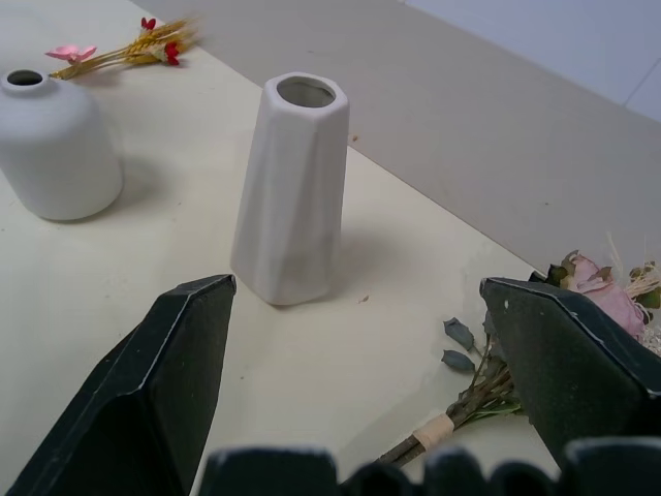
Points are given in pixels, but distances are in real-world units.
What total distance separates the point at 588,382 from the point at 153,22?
558 mm

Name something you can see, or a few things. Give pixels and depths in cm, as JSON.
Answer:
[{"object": "tall vase", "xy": [291, 190], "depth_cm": 21.9}]

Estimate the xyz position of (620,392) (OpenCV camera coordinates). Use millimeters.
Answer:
(45, 22, 61)

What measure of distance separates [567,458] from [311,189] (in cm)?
18.4

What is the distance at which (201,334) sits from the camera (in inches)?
3.09

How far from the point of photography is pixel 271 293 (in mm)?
264

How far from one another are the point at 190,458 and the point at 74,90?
0.913ft

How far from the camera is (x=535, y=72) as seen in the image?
0.583 meters

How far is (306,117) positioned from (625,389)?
0.550 feet

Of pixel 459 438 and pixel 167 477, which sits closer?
pixel 167 477

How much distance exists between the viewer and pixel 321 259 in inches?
10.19

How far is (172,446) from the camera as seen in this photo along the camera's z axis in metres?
0.064

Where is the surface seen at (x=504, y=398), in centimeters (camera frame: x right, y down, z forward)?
(10.7, 9.0, 24.2)

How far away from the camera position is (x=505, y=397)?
9.50 inches

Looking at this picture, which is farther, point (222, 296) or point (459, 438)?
point (459, 438)

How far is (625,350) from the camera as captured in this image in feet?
0.208

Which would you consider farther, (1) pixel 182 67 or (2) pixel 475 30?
(2) pixel 475 30

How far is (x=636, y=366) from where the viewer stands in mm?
61
